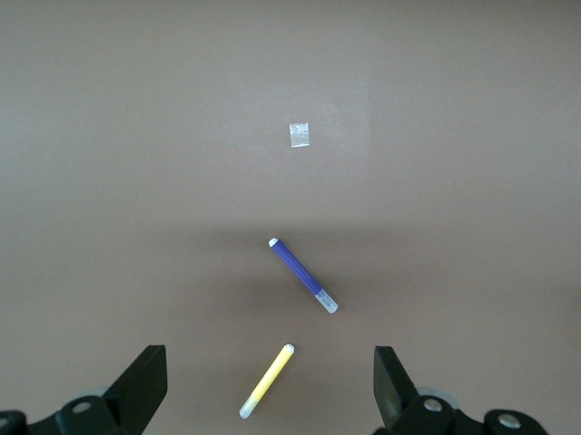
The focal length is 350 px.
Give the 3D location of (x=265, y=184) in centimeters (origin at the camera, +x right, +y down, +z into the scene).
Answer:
(-3.7, -5.0, 47.2)

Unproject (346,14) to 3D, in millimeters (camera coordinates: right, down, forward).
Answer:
(66, -259, 437)

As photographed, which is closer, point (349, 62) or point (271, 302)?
point (349, 62)

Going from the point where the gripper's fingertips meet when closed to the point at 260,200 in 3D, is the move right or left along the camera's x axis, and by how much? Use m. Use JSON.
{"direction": "left", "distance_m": 0.033}

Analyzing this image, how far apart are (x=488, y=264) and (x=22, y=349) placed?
2.251 feet

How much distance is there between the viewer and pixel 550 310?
0.487 m

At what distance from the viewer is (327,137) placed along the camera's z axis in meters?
0.461

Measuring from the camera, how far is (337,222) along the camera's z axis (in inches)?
18.78

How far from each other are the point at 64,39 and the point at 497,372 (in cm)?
74.6

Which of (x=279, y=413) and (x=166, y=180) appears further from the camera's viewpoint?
(x=279, y=413)

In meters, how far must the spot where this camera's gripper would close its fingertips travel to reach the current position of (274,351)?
0.367

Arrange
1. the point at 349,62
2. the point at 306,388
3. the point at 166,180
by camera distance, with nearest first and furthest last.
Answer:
the point at 349,62 → the point at 166,180 → the point at 306,388

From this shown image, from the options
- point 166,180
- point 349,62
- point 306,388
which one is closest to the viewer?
point 349,62

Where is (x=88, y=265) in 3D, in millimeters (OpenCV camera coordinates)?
(-291, 62, 497)

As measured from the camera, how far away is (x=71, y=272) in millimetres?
499

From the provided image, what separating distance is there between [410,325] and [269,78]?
0.389m

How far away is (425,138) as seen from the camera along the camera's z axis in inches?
17.99

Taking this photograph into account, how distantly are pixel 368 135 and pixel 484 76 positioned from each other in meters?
0.163

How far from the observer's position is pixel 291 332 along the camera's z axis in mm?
503

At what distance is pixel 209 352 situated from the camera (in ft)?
1.680

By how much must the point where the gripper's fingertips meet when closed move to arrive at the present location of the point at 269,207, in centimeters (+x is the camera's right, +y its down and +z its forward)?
(-2.2, -8.0, 31.3)

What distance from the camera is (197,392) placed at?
20.57 inches

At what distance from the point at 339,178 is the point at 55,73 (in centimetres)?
39.7

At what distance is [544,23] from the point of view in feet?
1.417

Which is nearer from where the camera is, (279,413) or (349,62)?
(349,62)

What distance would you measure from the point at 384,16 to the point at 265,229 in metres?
0.311

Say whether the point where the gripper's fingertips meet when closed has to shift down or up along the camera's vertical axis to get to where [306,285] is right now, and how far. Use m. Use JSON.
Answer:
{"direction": "down", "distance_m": 0.025}
